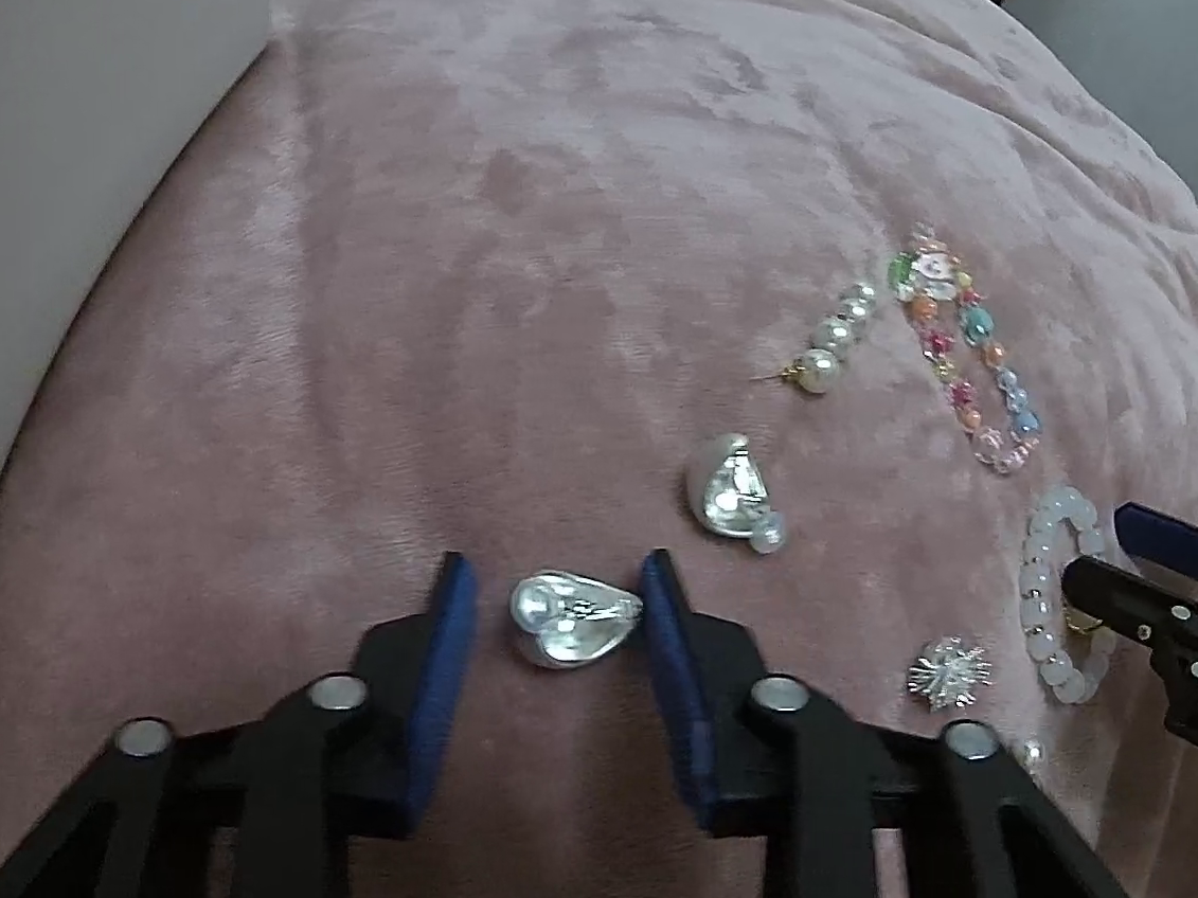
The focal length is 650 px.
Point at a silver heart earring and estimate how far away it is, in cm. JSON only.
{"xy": [571, 617], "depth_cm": 11.0}
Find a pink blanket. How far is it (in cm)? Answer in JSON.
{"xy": [542, 157], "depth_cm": 17.9}
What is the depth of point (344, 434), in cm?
12.3
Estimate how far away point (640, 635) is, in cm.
11.7
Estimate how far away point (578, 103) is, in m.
0.200
